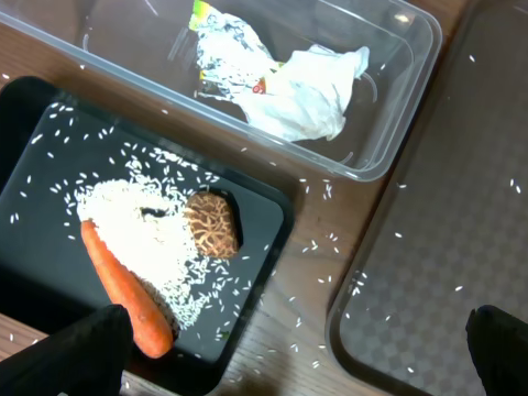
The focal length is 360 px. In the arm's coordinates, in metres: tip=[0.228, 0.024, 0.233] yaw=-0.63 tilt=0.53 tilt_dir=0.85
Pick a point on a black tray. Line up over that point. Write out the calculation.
Black tray: pixel (22, 271)
Where the gripper would land: (288, 252)
Error right in the image: about -0.248 m
Error up in the image: about -0.020 m
Image right, in the arm's axes = (cos(yaw), sin(yaw)) = (cos(-0.63), sin(-0.63)) = (0.808, -0.589)
Image up, in the arm's axes = (-sin(yaw), cos(yaw)) = (0.589, 0.808)
Move = error right * image right + error up * image up = -0.248 * (0.808, -0.589) + (-0.020) * (0.589, 0.808) = (-0.212, 0.130) m
New position = tip + move = (0.228, 0.024) + (-0.212, 0.130) = (0.016, 0.154) m
Length of the move = sqrt((-0.212)^2 + 0.130^2) = 0.249 m
Lined up before the move (within 0.02 m)? 0.249 >= 0.02, so no
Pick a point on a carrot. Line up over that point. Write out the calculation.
Carrot: pixel (125, 290)
Where the gripper would land: (288, 252)
Error right in the image: about -0.142 m
Error up in the image: about -0.034 m
Image right, in the arm's axes = (cos(yaw), sin(yaw)) = (cos(-0.63), sin(-0.63)) = (0.808, -0.589)
Image up, in the arm's axes = (-sin(yaw), cos(yaw)) = (0.589, 0.808)
Move = error right * image right + error up * image up = -0.142 * (0.808, -0.589) + (-0.034) * (0.589, 0.808) = (-0.135, 0.056) m
New position = tip + move = (0.228, 0.024) + (-0.135, 0.056) = (0.093, 0.080) m
Length of the move = sqrt((-0.135)^2 + 0.056^2) = 0.146 m
Lined up before the move (within 0.02 m)? 0.146 >= 0.02, so no
